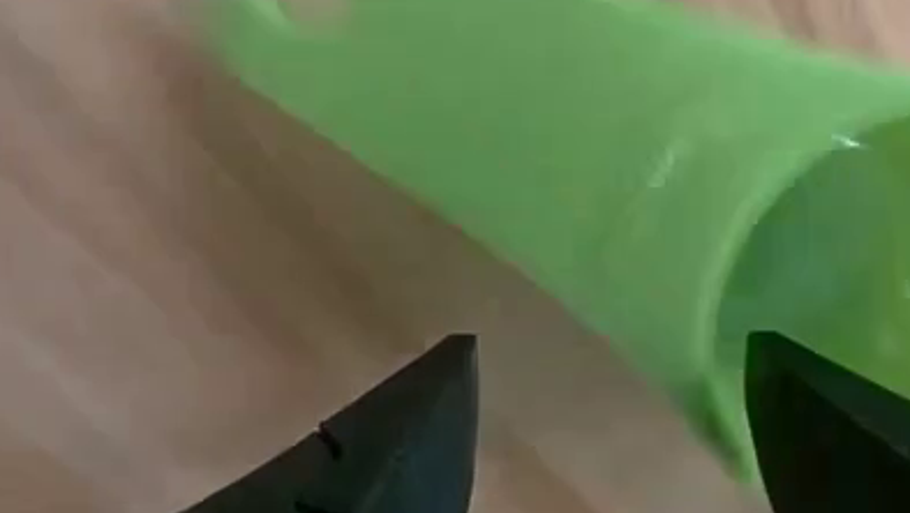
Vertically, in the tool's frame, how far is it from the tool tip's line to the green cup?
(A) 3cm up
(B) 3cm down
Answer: (A) 3cm up
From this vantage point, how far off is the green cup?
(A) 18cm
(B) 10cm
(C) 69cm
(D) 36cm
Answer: (B) 10cm
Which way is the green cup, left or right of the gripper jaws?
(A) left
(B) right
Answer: (B) right
